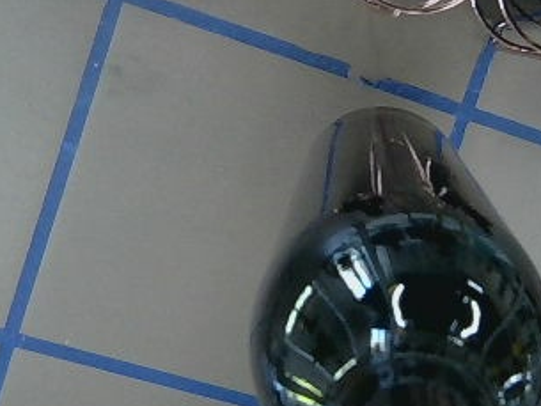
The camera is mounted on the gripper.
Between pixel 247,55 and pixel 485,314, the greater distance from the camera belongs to pixel 247,55.
